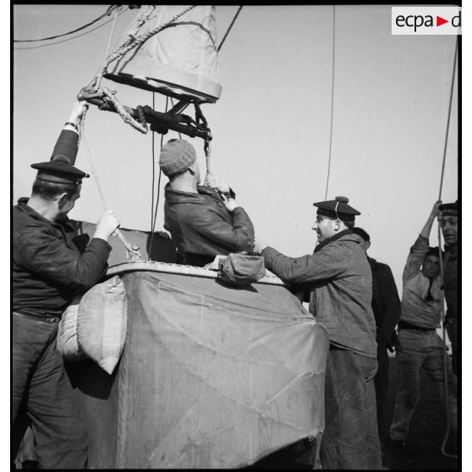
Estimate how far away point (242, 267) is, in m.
3.357
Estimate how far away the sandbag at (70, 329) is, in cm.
323.6
